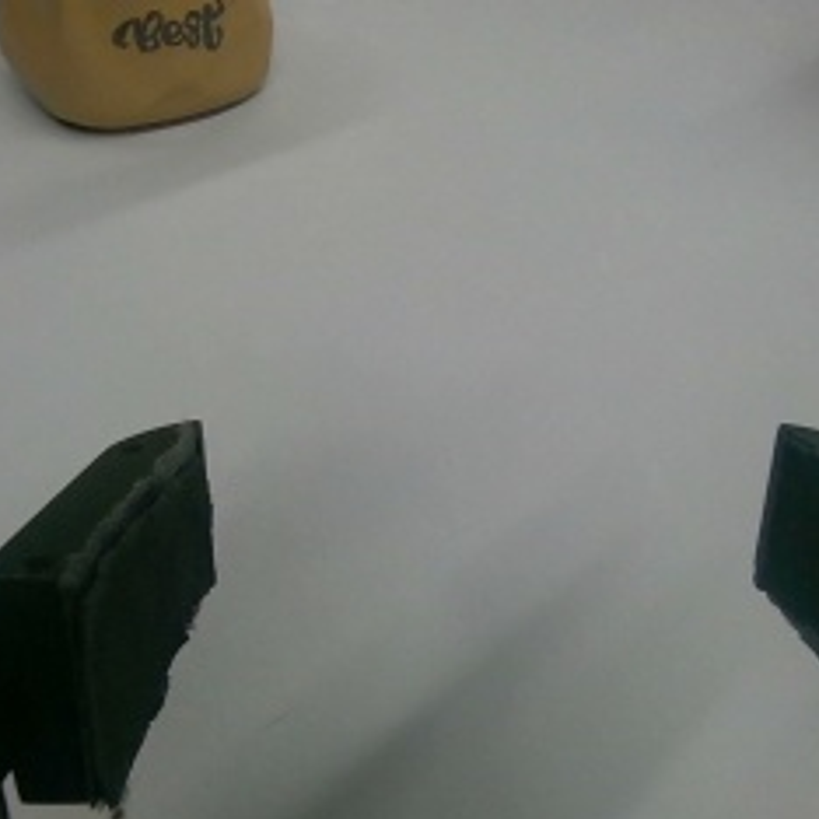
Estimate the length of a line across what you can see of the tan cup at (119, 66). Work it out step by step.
Real span ≈ 7.7 cm
Endpoints: (12, 66), (267, 66)
Span in the image = 267 - 12 = 255 px
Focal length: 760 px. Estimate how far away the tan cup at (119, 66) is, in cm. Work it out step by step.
Distance from the camera = focal length · real span / span in the image = 760 · 7.7 / 255 = 22.9 cm
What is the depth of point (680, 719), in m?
0.154
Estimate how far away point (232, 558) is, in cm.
16.1
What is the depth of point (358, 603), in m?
0.159
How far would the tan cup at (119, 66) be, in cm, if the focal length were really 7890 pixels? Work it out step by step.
Distance from the camera = focal length · real span / span in the image = 7890 · 7.7 / 255 = 238.2 cm
